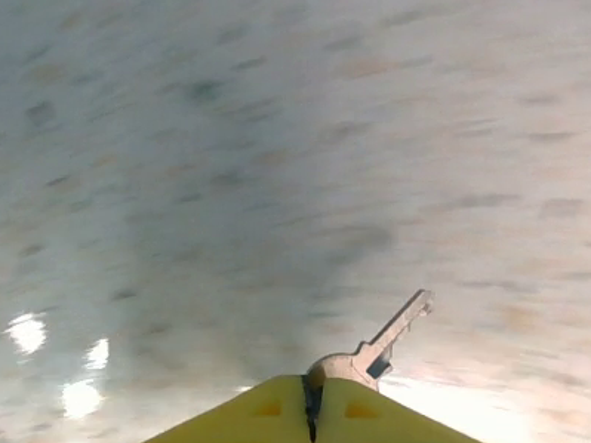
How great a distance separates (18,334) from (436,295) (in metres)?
0.080

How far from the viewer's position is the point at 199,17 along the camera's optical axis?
0.100 m

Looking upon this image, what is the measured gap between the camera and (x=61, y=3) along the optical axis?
0.097 m

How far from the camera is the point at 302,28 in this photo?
102mm

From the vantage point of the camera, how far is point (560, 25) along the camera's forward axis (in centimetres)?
10.6

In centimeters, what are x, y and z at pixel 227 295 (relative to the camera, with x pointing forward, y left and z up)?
(11.1, 1.3, -1.4)

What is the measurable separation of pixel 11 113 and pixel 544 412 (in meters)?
0.121

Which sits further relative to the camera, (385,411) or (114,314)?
(114,314)

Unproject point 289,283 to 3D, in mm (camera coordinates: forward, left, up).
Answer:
(112, 1, -12)

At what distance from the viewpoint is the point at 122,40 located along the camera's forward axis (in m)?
0.099

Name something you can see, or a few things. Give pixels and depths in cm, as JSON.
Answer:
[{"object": "key", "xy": [384, 342], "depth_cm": 11.6}]

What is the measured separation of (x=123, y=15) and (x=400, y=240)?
0.065 metres

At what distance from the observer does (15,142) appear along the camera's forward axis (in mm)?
101

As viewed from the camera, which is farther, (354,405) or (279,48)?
(279,48)

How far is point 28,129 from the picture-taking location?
0.101m

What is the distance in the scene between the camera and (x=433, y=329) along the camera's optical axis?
0.117 meters

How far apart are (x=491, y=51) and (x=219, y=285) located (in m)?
0.067
